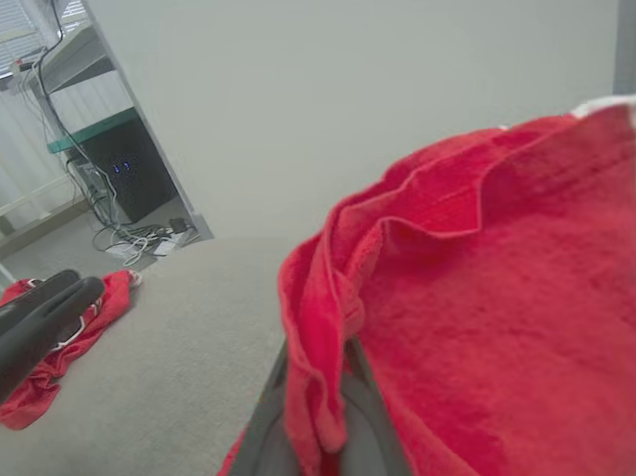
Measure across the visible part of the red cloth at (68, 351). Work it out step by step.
Actual size: about 21.2 cm
Edges: (7, 427), (132, 272)
Size in the image = sqrt((132 - 7)^2 + (427 - 272)^2) = 199 px
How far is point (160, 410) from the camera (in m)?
0.282
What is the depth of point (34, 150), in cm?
257.9
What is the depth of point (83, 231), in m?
2.391
